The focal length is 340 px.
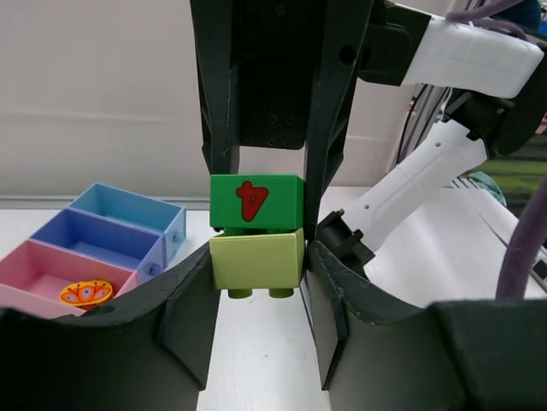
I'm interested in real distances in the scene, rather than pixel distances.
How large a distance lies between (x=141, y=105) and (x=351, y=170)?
477mm

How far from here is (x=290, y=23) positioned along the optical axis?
156mm

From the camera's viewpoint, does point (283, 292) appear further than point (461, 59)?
No

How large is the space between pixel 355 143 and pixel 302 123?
1.941ft

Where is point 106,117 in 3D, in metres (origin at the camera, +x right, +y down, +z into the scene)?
(-0.309, -0.168, 0.605)

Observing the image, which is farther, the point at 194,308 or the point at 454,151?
the point at 454,151

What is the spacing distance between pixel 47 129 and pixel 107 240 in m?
0.248

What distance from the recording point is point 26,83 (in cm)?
54.6

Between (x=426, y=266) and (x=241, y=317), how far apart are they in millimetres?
373

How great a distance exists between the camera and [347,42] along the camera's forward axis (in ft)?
0.472

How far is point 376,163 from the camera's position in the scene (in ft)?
2.619

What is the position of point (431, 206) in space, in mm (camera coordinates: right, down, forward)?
(374, -9, 803)

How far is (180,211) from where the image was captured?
545 mm

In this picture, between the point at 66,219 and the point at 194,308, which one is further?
the point at 66,219

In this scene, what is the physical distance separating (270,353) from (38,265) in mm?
358

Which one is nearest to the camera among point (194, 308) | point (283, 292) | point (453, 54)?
point (194, 308)

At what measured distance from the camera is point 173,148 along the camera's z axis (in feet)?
2.185

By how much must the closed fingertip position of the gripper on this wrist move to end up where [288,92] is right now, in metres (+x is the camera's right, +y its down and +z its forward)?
(0.013, -0.080, 0.031)

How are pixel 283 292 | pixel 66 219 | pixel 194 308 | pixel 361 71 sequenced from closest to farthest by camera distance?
pixel 194 308
pixel 283 292
pixel 361 71
pixel 66 219

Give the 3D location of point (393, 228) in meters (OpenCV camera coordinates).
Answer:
(0.162, 0.025, 0.459)

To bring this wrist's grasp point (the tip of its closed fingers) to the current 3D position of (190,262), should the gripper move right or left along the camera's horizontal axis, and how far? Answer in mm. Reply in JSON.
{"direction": "left", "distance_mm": 23}

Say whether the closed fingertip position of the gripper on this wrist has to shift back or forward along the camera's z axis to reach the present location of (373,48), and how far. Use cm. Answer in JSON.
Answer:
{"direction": "forward", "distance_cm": 9.3}

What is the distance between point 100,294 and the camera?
17.61 inches

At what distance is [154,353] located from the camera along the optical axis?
0.071 m

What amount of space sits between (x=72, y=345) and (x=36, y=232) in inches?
20.44

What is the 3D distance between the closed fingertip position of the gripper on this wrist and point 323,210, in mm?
584

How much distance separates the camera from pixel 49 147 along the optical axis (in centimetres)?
61.7
